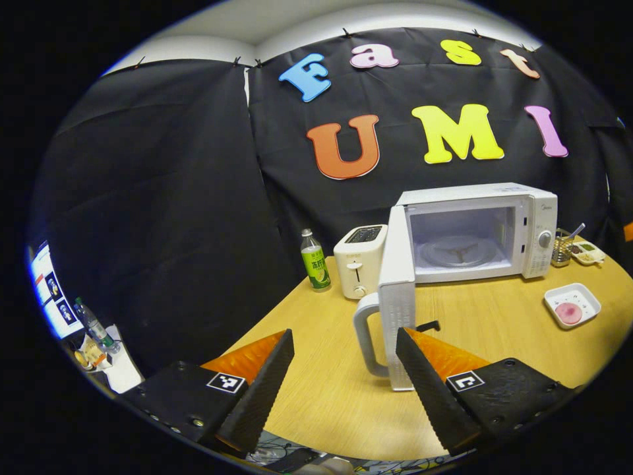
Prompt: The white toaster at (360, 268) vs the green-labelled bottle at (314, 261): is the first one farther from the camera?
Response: no

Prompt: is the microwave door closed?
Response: no, it's open

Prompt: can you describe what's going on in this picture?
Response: a fisheye view shows a gripper with black and orange fingers reaching toward a light wooden table with kitchen stuff on it, including an open white microwave, a toaster and a bottle. black cloth hangs behind the table, with big colourful letters stuck on it.

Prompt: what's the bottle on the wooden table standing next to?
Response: the white toaster

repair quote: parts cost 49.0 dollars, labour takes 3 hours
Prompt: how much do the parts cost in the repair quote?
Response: the parts cost 49.0 dollars.

